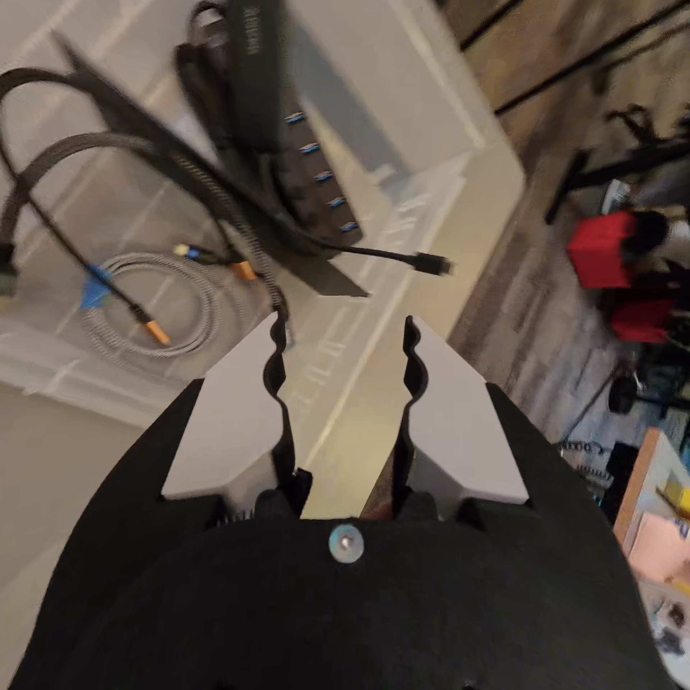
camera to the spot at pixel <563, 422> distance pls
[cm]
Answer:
228.2 centimeters.
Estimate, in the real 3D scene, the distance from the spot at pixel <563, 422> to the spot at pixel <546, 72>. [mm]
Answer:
About 2320 millimeters, straight-line.
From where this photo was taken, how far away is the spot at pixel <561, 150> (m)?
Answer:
Approximately 1.810 meters.
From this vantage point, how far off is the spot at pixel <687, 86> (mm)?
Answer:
Roughly 2652 millimeters from the viewpoint.
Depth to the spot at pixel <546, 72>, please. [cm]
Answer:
About 164.7 centimeters.
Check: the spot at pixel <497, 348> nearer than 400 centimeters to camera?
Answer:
yep
